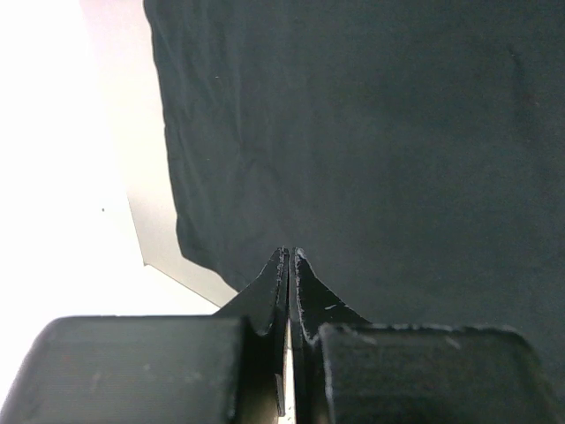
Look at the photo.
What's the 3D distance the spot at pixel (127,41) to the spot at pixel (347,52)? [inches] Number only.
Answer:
10.5
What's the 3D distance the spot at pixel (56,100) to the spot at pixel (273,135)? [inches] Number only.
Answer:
12.4
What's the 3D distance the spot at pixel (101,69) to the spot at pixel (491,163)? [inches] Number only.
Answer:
17.0
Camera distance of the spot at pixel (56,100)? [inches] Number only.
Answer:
16.3
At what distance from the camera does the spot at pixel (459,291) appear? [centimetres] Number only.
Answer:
21.2
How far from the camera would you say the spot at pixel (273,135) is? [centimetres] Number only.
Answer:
26.6
